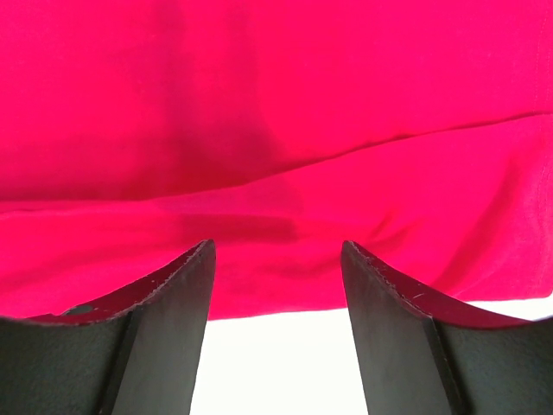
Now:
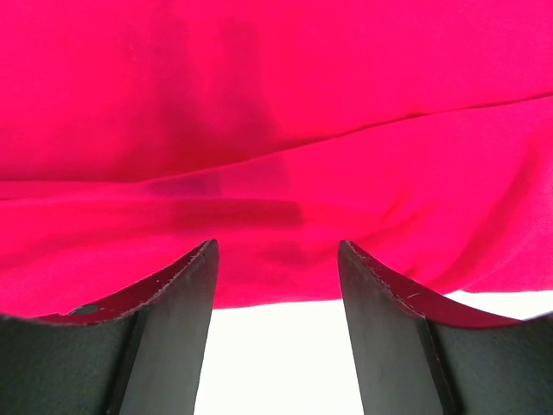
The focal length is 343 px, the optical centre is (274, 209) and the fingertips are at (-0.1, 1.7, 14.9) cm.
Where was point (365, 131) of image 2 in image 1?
[359, 152]
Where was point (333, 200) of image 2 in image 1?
[328, 216]
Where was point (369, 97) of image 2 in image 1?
[361, 120]
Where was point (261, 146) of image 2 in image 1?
[262, 168]
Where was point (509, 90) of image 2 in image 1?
[491, 111]
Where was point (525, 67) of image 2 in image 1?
[505, 91]
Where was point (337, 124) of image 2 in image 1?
[332, 146]
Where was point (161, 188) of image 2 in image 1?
[166, 205]
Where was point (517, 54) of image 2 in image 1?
[497, 79]
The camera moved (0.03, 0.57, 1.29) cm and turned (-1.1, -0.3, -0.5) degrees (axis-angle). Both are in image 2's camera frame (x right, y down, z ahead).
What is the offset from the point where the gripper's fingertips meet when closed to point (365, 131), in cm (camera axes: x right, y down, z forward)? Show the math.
In image 1: (359, 152)
Lens distortion: small
Corrected for the turn = (359, 152) rotated by (1.1, 0.3, 0.5) degrees = (362, 146)
Shift in y = 146 − 131 = 15 px
Pixels from centre = 146 − 209 = -63 px
Depth = (focal length × move down − pixels from centre × move ahead) ÷ shift = (343 × 0.57 − (-63) × 1.29) ÷ 15 = (195.51 − (-81.27)) ÷ 15 = 276.78 ÷ 15 = 18.5 cm
Right of the camera = (x − centre x) × depth ÷ focal length = (365 − 274) × 18.5 ÷ 343 = 4.9 cm
Down from the camera = (y − centre y) × depth ÷ focal length = (131 − 209) × 18.5 ÷ 343 = -4.2 cm
Offset = (right, down, depth) − fingertips = (4.9, -4.2, 18.5) − (-0.1, 1.7, 14.9) = (5.0, -5.9, 3.6) cm
Would closing now pinch that exact spot? no
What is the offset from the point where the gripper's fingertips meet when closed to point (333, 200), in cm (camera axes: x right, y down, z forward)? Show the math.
In image 1: (328, 216)
Lens distortion: small
Corrected for the turn = (328, 216) rotated by (1.1, 0.3, 0.5) degrees = (330, 210)
Shift in y = 210 − 200 = 10 px
Pixels from centre = 210 − 209 = 1 px
Depth = (focal length × move down − pixels from centre × move ahead) ÷ shift = (343 × 0.57 − 1 × 1.29) ÷ 10 = (195.51 − 1.29) ÷ 10 = 194.22 ÷ 10 = 19.4 cm
Right of the camera = (x − centre x) × depth ÷ focal length = (333 − 274) × 19.4 ÷ 343 = 3.3 cm
Down from the camera = (y − centre y) × depth ÷ focal length = (200 − 209) × 19.4 ÷ 343 = -0.5 cm
Offset = (right, down, depth) − fingertips = (3.3, -0.5, 19.4) − (-0.1, 1.7, 14.9) = (3.4, -2.2, 4.5) cm
Would closing now pinch that exact spot? no
